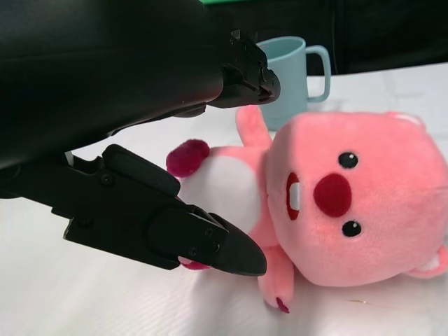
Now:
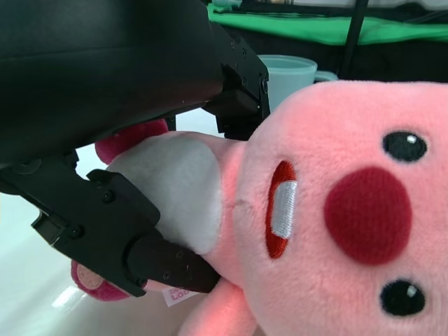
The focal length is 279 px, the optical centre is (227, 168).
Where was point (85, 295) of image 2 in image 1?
hidden
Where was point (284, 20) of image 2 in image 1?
out of view
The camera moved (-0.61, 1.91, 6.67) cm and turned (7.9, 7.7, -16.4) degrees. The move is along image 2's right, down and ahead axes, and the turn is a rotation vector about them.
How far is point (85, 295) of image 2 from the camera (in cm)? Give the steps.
Same point in image 1: hidden, so can't triangulate
Depth ≈ 16.0 cm
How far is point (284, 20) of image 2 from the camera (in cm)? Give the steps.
Same point in image 1: out of view, so can't triangulate
Depth ≈ 76.7 cm
